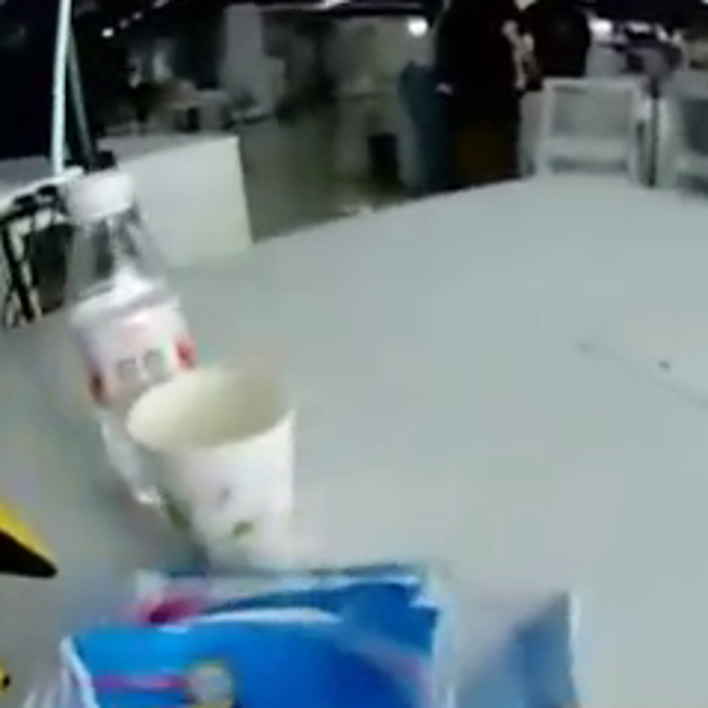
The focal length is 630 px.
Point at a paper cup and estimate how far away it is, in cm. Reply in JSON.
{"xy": [208, 428], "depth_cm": 28.9}
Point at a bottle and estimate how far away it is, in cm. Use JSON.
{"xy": [122, 306], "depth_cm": 27.0}
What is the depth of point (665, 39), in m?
2.634
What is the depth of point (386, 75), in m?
4.222
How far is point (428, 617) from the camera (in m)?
0.191
